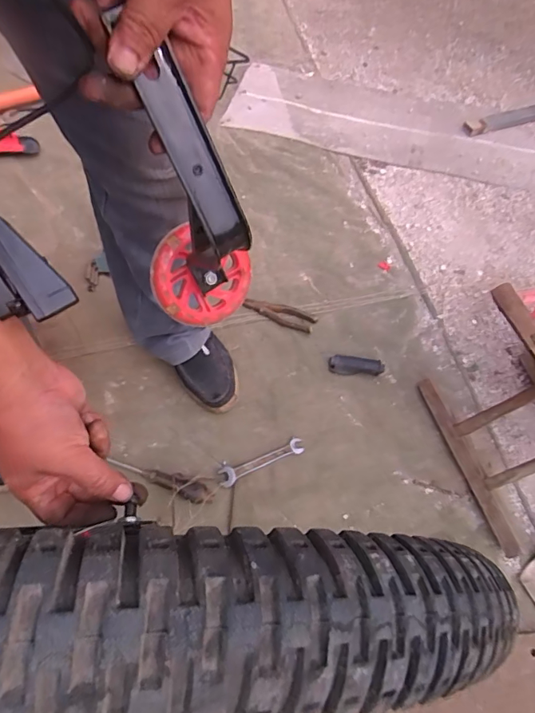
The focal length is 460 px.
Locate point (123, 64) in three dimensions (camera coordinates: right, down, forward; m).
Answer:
(-0.085, -0.173, 0.270)

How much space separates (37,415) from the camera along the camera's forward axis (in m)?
0.32

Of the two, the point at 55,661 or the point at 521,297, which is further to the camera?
the point at 521,297

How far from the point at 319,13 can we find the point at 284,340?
4.193 ft

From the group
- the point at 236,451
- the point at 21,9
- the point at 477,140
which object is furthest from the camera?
the point at 477,140

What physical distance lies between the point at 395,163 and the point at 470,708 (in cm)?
114.5

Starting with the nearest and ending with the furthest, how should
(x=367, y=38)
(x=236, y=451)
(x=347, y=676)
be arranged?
(x=347, y=676) → (x=236, y=451) → (x=367, y=38)

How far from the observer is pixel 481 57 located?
142.7 cm

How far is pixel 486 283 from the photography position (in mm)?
1014

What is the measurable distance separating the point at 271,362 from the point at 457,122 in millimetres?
929

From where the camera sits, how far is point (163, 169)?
0.52 m

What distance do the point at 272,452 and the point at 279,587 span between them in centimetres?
67.7

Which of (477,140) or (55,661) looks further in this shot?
(477,140)

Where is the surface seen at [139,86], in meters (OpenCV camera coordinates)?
(-0.080, -0.169, 0.286)

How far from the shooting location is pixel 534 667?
0.63m

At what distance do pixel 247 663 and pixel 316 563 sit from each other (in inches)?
1.34

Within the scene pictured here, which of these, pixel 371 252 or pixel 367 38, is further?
pixel 367 38

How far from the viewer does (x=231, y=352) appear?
90.8 centimetres

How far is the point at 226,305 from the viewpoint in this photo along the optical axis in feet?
1.67

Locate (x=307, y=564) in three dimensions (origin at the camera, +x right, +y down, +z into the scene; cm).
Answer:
(1.2, 6.4, 14.0)

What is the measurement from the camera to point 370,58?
4.643ft

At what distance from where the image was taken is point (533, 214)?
1.12 meters

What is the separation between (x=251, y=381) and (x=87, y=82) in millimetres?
653
